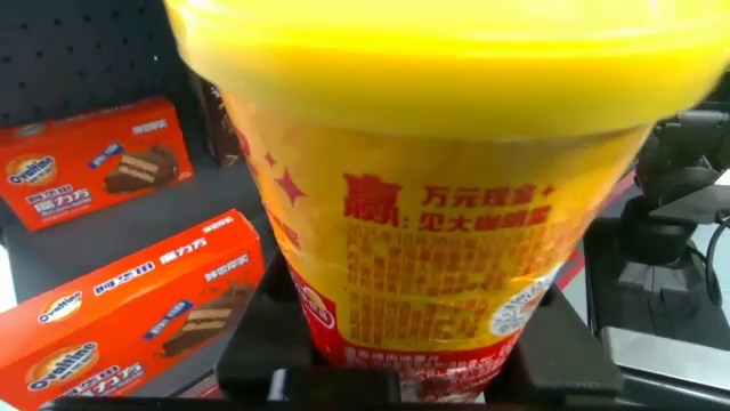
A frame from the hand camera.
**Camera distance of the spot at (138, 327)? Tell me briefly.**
The spot at (138, 327) sits about 26.2 cm away.

